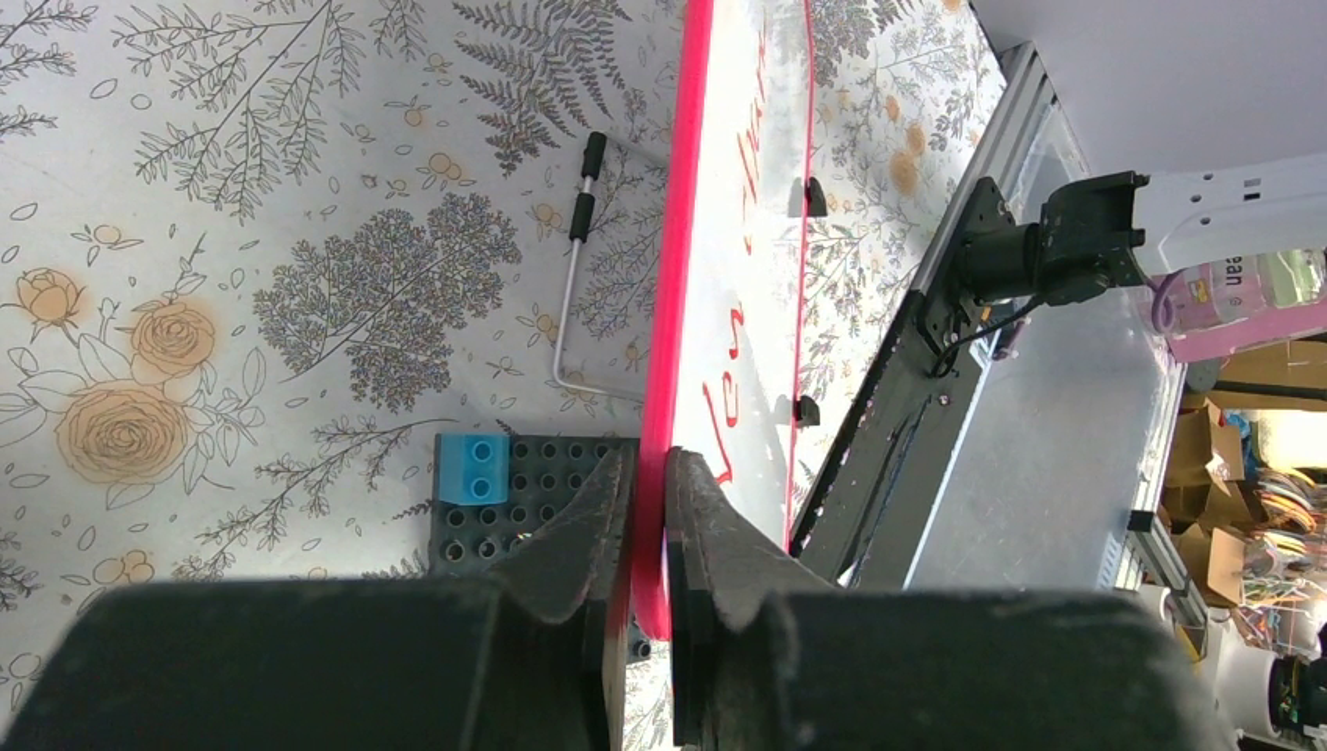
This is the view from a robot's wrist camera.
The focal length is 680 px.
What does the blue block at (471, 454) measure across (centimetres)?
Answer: about 3.3 cm
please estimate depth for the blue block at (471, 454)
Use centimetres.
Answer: about 30.0 cm
